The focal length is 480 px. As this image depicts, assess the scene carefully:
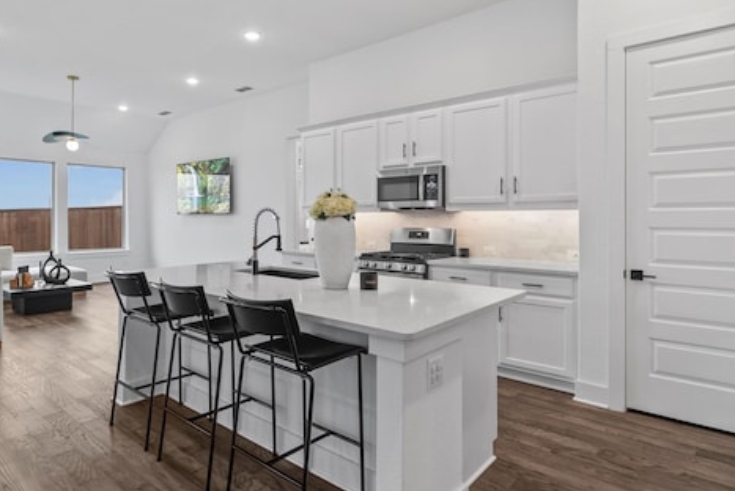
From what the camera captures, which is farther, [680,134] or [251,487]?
[680,134]

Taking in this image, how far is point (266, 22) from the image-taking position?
443 centimetres

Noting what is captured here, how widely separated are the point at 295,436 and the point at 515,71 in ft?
11.4

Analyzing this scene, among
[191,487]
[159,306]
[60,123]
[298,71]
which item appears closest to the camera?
[191,487]

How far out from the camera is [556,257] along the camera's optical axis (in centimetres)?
422

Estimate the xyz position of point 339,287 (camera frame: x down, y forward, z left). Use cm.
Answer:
(22, 260, 16)

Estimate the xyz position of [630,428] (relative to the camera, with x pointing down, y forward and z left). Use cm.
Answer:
(109, 312, -155)

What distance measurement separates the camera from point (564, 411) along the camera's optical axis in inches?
132

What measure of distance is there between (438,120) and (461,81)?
1.55 feet

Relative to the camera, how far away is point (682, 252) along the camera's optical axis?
3129 millimetres

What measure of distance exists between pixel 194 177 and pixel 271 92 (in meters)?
2.28

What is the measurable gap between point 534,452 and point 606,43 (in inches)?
103

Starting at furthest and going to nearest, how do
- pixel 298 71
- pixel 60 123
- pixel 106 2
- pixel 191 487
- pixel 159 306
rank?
pixel 60 123 → pixel 298 71 → pixel 106 2 → pixel 159 306 → pixel 191 487

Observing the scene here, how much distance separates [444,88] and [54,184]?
7.42 meters

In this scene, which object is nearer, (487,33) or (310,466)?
(310,466)

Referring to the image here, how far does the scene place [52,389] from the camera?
3456 millimetres

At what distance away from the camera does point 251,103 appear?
7153 mm

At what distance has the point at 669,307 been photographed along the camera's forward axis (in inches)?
125

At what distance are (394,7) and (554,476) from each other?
12.2 feet

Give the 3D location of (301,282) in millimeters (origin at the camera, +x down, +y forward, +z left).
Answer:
(222, 2925, 417)

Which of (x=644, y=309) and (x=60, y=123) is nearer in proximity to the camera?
(x=644, y=309)

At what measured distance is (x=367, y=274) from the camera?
2.64 m

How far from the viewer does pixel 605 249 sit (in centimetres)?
335
